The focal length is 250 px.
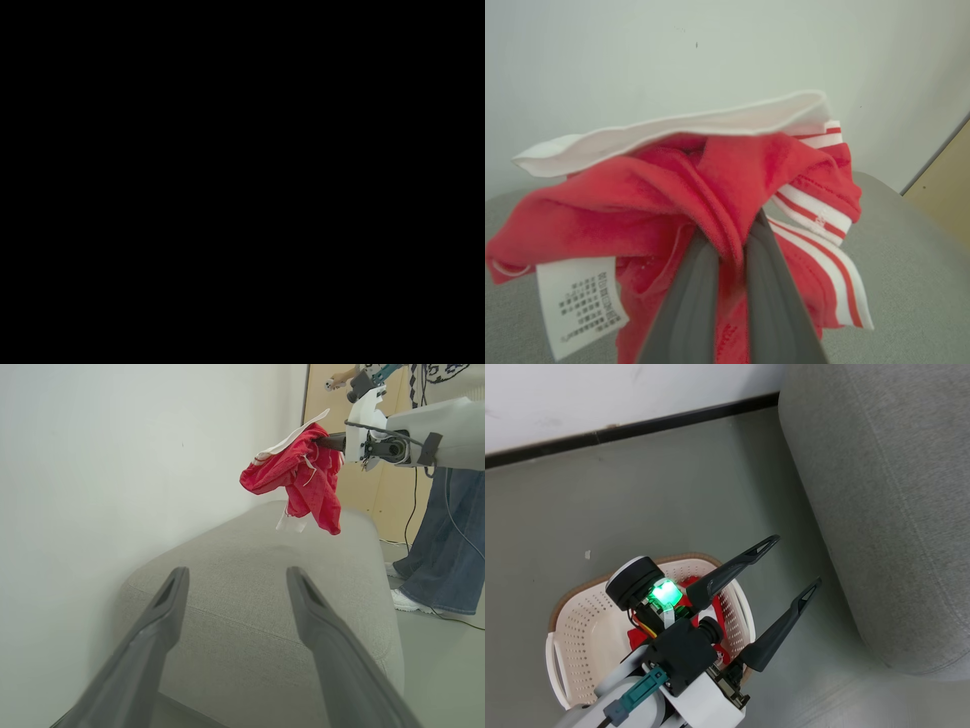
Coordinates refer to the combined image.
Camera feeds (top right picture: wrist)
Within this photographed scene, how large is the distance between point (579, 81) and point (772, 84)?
0.32 metres

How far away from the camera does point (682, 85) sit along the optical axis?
405 mm

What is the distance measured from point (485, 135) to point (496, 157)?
0.141 feet

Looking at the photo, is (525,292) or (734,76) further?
(734,76)

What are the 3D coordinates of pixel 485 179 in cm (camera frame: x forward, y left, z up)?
(40.9, 42.4, 0.4)

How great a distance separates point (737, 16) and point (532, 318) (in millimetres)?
432

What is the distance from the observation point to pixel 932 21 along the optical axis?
465 mm

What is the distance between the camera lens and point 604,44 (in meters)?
0.33

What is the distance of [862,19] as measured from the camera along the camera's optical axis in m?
0.41

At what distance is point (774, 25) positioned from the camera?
381mm

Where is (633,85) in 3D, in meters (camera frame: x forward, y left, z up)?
(0.380, 0.145, 0.151)

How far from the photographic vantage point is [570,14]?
295 mm

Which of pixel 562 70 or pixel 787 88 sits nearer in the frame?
pixel 562 70

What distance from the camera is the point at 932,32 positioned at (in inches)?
19.19

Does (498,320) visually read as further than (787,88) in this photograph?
No

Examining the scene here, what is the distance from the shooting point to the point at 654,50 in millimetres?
355

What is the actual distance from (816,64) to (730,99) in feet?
0.55
